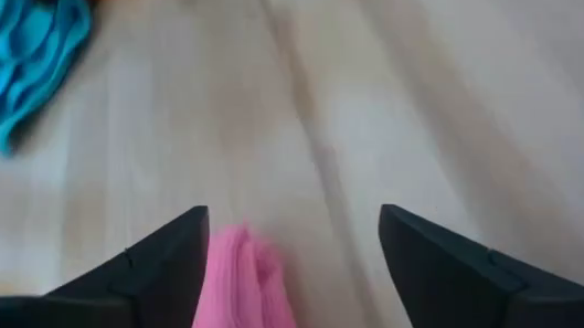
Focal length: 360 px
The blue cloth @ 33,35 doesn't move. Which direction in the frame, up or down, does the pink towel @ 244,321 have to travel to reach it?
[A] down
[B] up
[B]

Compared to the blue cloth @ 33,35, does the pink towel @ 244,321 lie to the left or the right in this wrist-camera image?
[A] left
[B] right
[B]

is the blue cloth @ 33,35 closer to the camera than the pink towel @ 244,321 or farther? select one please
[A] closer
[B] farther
[B]

